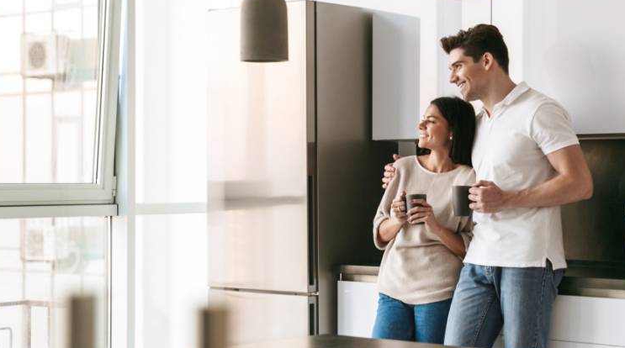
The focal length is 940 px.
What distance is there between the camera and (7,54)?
405 centimetres

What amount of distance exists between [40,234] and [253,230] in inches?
44.9

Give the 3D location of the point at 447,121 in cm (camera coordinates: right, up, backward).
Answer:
(47, 18, -327)

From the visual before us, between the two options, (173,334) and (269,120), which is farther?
(173,334)

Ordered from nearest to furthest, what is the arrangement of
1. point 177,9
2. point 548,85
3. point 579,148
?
point 579,148 < point 548,85 < point 177,9

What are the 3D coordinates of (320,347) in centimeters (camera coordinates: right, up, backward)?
(2, -35, -190)

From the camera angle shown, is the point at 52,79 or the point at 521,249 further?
the point at 52,79

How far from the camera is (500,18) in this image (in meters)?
3.52

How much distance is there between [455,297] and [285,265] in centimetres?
86

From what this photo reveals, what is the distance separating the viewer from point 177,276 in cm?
500

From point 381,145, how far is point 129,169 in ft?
4.03

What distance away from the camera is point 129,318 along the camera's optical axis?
14.4 ft

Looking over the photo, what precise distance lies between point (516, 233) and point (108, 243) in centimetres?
221

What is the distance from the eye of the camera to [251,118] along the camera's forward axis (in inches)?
149

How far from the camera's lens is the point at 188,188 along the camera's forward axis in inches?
199

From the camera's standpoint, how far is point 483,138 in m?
3.15

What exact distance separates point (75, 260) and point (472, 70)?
2310 millimetres

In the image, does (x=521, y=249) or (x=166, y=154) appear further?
(x=166, y=154)

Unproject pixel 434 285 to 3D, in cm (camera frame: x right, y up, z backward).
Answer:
(42, -38, -321)

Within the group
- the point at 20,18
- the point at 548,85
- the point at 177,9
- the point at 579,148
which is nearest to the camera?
the point at 579,148

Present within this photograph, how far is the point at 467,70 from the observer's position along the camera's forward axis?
10.1 feet

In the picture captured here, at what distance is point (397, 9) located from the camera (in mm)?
3804

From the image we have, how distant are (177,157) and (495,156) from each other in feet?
7.99
